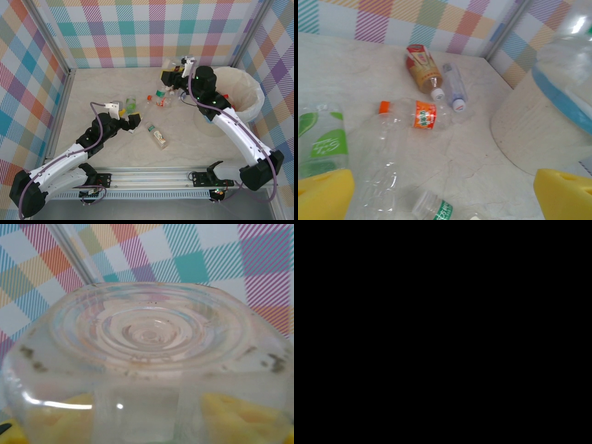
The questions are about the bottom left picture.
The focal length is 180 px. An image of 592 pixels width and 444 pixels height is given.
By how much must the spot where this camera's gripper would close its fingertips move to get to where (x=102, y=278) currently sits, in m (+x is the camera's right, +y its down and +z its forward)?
(-0.177, -0.270, 0.655)

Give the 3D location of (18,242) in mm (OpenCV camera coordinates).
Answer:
(-422, -309, 599)

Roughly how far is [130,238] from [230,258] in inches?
11.68

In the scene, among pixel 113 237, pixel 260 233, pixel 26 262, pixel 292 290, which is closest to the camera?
pixel 260 233

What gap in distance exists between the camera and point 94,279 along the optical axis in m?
0.783

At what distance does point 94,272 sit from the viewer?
0.756 metres

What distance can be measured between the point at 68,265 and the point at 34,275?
0.142m

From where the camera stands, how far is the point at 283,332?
472mm

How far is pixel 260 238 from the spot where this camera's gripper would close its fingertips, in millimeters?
433

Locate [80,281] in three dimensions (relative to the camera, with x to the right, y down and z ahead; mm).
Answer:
(-275, -228, 770)

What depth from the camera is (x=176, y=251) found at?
489mm

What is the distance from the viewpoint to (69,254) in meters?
0.720

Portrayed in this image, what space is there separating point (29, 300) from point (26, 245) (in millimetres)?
188

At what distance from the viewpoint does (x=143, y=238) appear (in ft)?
1.707

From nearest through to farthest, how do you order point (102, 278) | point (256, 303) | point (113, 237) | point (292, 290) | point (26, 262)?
point (292, 290) → point (256, 303) → point (113, 237) → point (26, 262) → point (102, 278)

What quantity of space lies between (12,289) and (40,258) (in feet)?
0.493

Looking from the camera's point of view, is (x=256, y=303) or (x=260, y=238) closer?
(x=260, y=238)

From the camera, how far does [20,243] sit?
1.979 ft

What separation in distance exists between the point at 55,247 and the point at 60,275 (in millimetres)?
103

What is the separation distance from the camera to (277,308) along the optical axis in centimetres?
44.1

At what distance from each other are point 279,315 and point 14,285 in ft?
2.614

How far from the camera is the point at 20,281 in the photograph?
61.1 cm

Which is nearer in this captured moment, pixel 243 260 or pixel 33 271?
pixel 243 260

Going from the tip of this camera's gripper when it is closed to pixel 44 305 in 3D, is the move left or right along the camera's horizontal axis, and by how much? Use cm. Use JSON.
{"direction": "left", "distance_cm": 37.8}

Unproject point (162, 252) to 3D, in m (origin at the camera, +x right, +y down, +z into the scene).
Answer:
(0.050, -0.237, 0.516)

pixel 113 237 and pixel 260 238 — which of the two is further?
pixel 113 237
